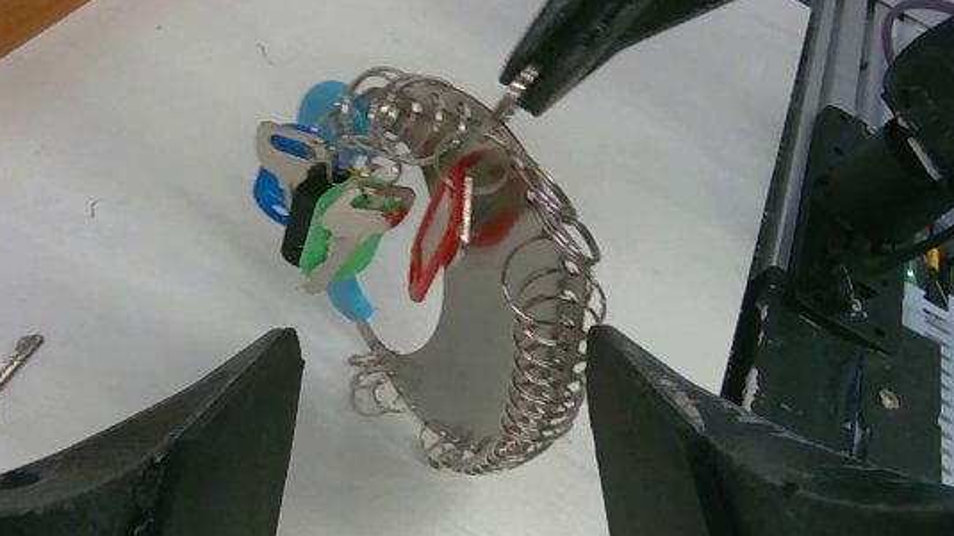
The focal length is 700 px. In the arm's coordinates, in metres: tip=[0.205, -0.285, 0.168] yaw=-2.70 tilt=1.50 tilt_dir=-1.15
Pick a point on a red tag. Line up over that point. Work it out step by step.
Red tag: pixel (443, 235)
Going straight down, the gripper lands at: (352, 523)
Error right in the image ~ 0.002 m
Error up in the image ~ 0.031 m
Image right, in the arm's axes = (cos(yaw), sin(yaw)) = (cos(-2.70), sin(-2.70)) = (-0.904, -0.427)
Image up, in the arm's axes = (-sin(yaw), cos(yaw)) = (0.427, -0.904)
Move = error right * image right + error up * image up = 0.002 * (-0.904, -0.427) + 0.031 * (0.427, -0.904) = (0.011, -0.029) m
New position = tip + move = (0.205, -0.285) + (0.011, -0.029) = (0.216, -0.314) m
Length of the move = sqrt(0.011**2 + (-0.029)**2) = 0.031 m
Already lined up (within 0.02 m)? 0.031 >= 0.02, so no
